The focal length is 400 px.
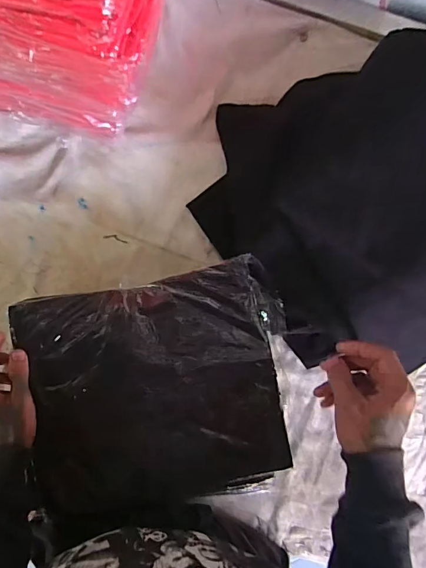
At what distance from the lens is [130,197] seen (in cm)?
58.2

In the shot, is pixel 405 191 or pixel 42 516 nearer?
pixel 42 516

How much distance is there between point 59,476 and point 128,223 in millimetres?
352

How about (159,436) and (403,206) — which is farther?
(403,206)

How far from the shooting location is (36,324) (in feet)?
1.467

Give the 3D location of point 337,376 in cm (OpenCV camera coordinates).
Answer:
(13.1, 10.3, 44.0)

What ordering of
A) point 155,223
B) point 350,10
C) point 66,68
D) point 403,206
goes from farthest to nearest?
1. point 350,10
2. point 155,223
3. point 403,206
4. point 66,68

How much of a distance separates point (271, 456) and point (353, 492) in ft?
0.321

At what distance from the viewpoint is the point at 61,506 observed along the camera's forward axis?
406mm

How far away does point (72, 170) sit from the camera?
1.875 feet

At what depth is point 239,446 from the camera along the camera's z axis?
46.0 centimetres

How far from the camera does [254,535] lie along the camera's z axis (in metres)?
0.502

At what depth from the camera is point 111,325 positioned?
18.18 inches

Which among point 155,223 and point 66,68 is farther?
point 155,223

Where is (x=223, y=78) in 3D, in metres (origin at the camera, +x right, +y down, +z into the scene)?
(0.006, -0.271, 0.627)

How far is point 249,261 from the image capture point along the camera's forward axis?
505 mm

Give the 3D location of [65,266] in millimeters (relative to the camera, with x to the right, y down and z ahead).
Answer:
(-210, -22, 554)

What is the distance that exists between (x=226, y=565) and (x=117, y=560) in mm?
102

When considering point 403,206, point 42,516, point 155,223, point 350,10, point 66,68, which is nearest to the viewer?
point 42,516

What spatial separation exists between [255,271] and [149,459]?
0.853 ft

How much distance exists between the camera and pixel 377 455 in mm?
394

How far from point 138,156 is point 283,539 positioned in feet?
1.894

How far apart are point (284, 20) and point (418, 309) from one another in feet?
1.428
